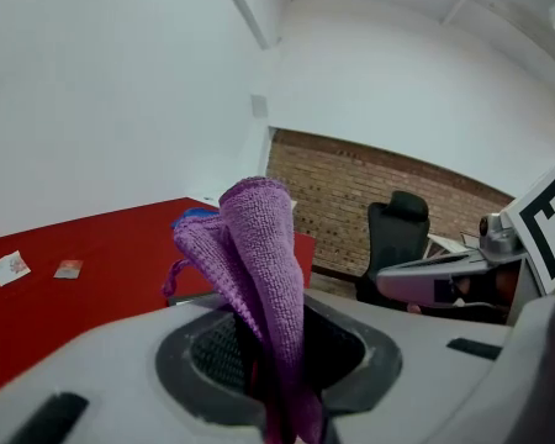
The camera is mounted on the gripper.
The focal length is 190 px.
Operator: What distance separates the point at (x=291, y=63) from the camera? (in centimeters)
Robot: About 156.6 centimetres.
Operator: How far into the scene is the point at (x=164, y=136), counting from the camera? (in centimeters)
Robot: About 77.5 centimetres.
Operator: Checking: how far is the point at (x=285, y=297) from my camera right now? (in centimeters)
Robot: About 7.7 centimetres.
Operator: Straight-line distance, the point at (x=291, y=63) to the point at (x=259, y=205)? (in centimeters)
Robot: About 225.2 centimetres.
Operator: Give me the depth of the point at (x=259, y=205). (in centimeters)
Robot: About 7.5 centimetres.
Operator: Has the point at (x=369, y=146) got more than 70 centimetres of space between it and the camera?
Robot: Yes.
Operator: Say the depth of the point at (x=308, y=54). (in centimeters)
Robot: About 150.4 centimetres.
